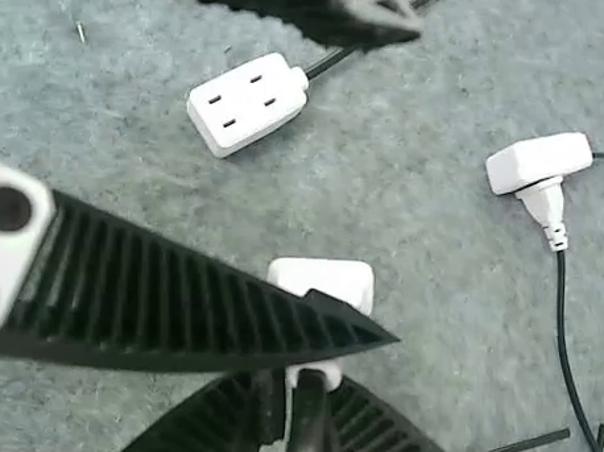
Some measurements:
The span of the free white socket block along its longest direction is 57 millimeters.
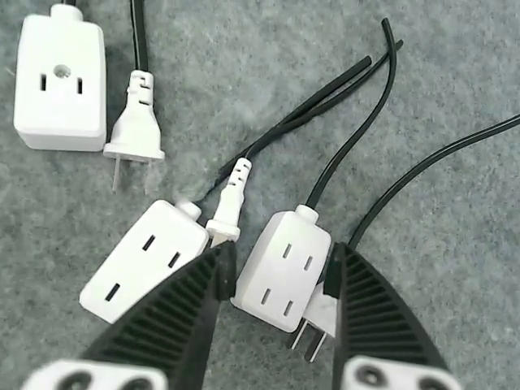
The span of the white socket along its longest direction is 55 millimeters.
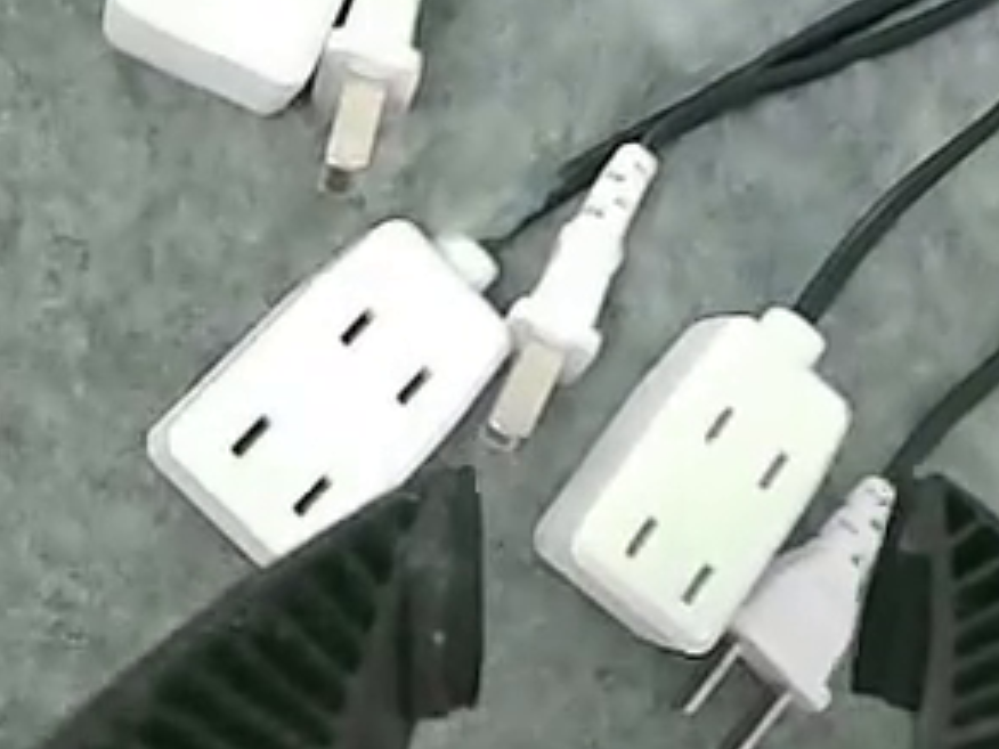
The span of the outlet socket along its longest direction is 56 millimeters.
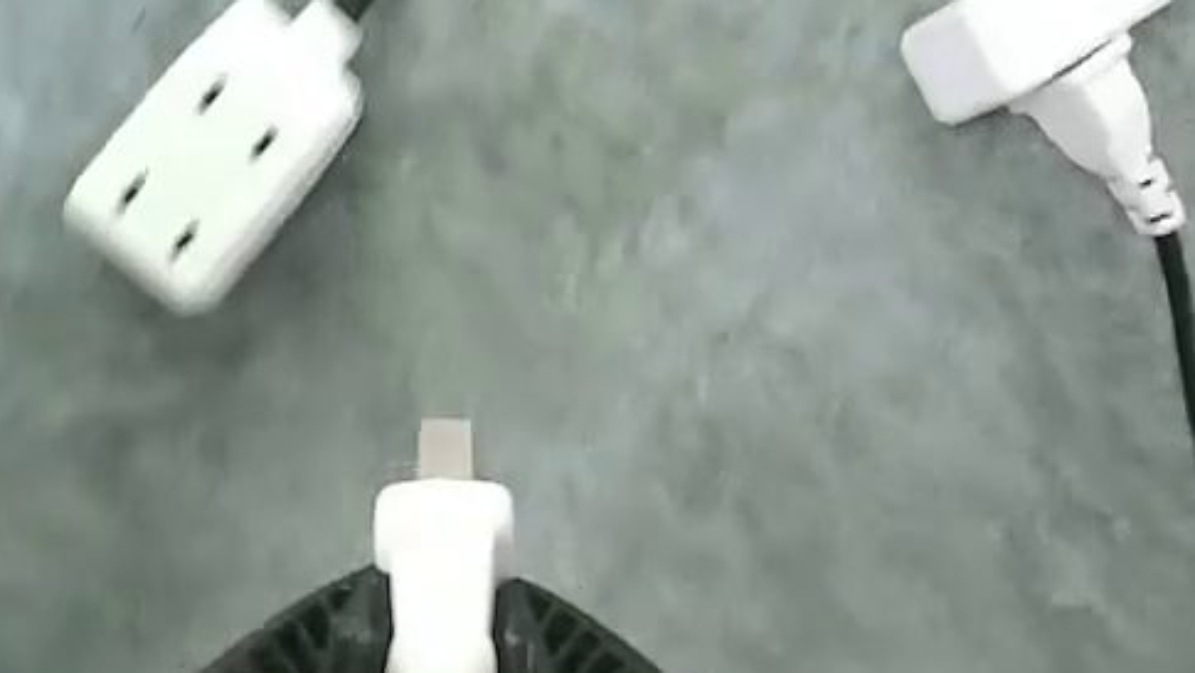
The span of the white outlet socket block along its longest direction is 59 millimeters.
